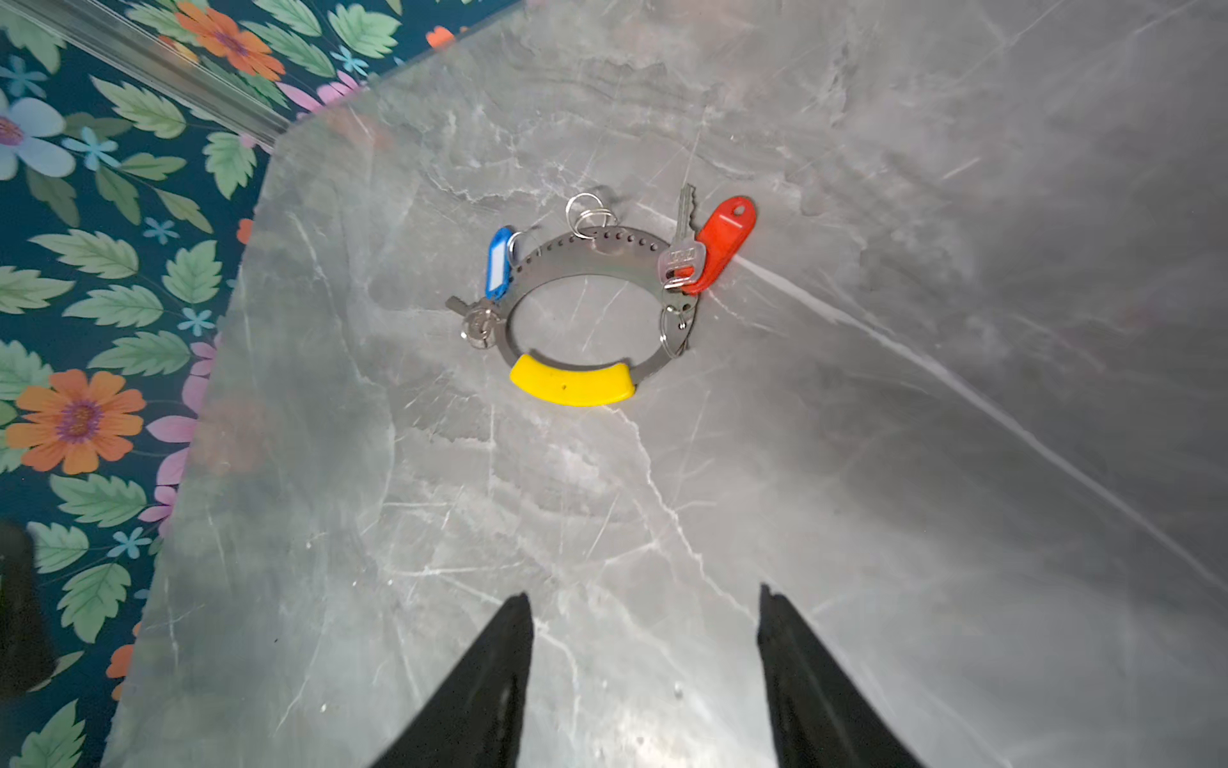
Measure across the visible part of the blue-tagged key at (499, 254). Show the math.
Actual size ≈ 4.8 cm
Opposite edges: (496, 300), (502, 227)
Apparent size = √((502 - 496)² + (300 - 227)²) = 73 px
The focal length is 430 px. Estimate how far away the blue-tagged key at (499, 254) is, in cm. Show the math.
Distance from the camera = focal length × actual size / apparent size = 430 × 4.8 / 73 = 28.3 cm
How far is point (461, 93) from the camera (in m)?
0.35
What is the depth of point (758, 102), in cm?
21.3
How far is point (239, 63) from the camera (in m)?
0.49
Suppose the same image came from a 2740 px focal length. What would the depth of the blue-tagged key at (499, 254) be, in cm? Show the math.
Distance from the camera = focal length × actual size / apparent size = 2740 × 4.8 / 73 = 180.2 cm
